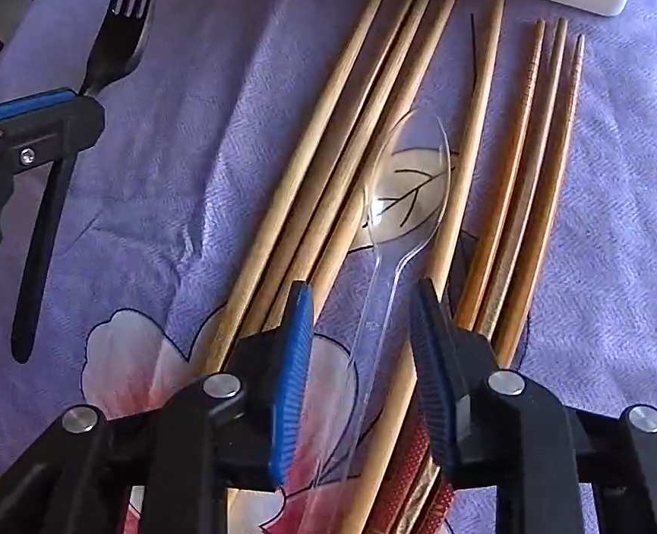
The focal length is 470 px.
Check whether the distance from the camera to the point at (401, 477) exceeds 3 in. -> yep
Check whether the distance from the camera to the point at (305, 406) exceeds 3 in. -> yep
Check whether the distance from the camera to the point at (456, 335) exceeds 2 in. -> yep
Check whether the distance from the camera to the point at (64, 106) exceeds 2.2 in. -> yep
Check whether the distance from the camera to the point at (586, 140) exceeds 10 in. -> nope
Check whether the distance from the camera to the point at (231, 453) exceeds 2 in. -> yep
